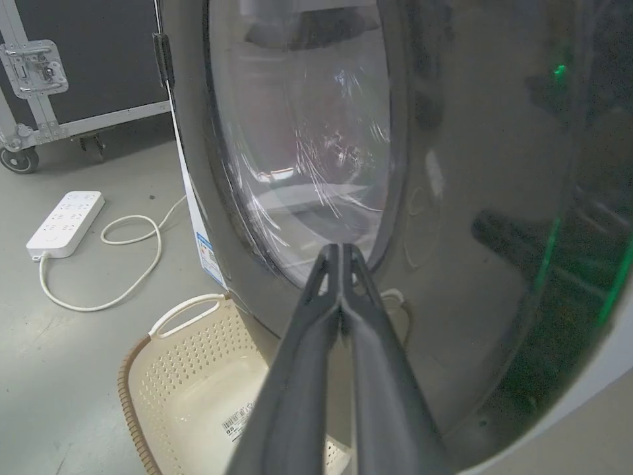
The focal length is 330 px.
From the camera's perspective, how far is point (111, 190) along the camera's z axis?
0.993m

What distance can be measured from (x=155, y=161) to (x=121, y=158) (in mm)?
121

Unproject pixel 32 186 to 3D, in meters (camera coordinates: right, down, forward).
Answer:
(-0.854, -0.154, 0.978)

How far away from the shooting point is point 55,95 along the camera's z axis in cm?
86.3

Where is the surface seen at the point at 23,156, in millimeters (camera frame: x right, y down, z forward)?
(-895, -249, 987)

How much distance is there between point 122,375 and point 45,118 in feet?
2.715

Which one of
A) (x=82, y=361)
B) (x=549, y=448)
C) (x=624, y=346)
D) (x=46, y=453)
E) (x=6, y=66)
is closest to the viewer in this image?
(x=624, y=346)

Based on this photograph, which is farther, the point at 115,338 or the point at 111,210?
the point at 111,210

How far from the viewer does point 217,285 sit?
74.0cm

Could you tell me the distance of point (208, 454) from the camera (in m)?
0.487

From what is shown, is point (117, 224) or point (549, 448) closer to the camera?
point (549, 448)

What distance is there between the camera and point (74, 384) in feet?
1.821

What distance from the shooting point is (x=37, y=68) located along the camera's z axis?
80.0 centimetres

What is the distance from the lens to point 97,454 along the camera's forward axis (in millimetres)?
480

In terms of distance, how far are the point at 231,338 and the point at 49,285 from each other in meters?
0.453

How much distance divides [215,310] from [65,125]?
80.0cm

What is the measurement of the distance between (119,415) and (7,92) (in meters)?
0.818

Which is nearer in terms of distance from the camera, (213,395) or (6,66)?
(213,395)

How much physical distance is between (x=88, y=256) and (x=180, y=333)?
0.445 meters

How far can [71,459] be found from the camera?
47.2cm

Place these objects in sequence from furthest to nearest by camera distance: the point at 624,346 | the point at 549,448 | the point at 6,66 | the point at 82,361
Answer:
the point at 6,66
the point at 82,361
the point at 549,448
the point at 624,346

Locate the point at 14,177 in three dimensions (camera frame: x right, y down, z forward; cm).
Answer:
(-93.8, -18.8, 100.5)

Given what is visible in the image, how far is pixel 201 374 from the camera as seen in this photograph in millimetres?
568
